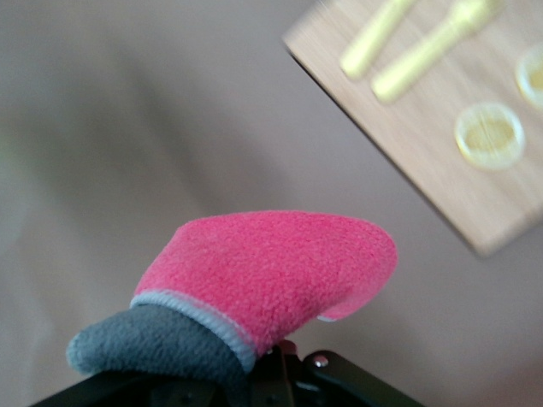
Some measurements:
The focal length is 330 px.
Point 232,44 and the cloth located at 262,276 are 399 millimetres apart.
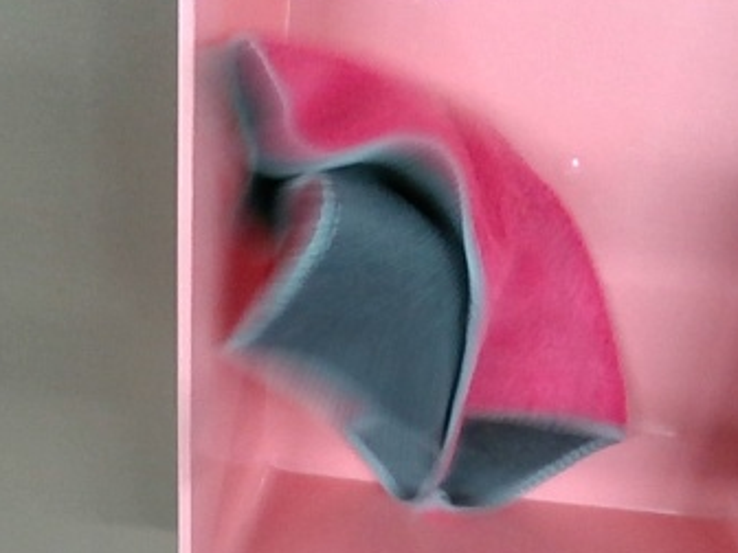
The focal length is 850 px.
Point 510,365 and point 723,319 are 101 millimetres apart.
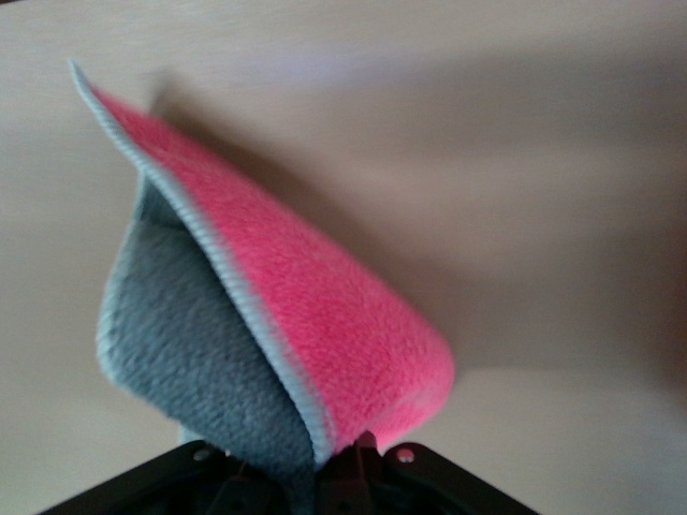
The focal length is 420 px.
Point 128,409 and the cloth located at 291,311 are 160 millimetres apart.
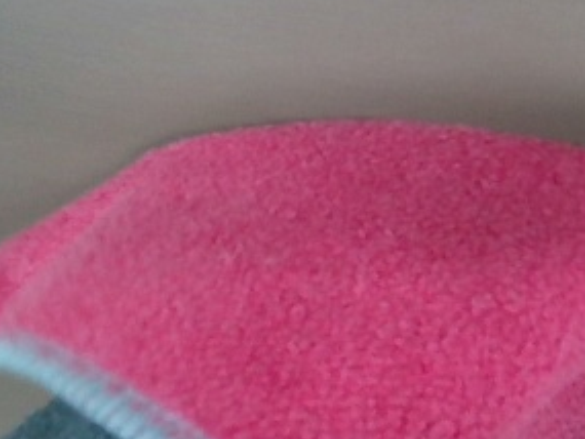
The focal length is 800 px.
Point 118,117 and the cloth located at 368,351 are 78 millimetres apart.
